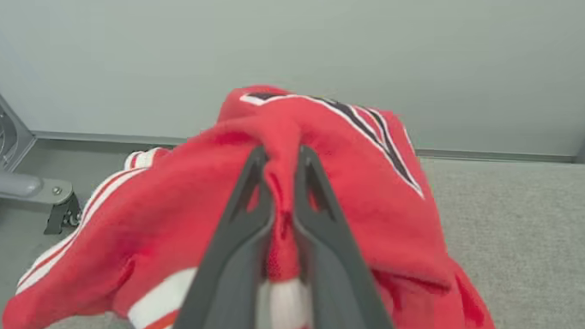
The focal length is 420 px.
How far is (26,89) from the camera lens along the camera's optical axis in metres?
0.673

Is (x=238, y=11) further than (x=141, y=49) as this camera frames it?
No

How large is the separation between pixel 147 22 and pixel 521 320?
51.1 cm

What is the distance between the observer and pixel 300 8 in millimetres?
484

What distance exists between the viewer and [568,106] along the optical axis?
0.539m

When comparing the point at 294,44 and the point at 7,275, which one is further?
the point at 7,275

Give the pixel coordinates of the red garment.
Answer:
[388,200]

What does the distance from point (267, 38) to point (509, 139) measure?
363 millimetres

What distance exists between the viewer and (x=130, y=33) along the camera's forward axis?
0.550m

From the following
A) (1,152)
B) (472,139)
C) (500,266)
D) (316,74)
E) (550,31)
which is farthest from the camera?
(1,152)

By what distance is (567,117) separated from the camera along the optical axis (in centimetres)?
55.3

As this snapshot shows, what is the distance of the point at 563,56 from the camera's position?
48.5 cm

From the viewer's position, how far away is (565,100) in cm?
53.2

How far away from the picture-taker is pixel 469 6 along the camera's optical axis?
1.491 feet

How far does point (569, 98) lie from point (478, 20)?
17.1 centimetres

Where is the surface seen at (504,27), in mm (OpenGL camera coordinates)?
(237, 154, -468)

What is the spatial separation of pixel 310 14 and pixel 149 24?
8.48 inches

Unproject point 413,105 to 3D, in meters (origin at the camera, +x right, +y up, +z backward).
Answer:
(0.164, 0.081, -0.572)
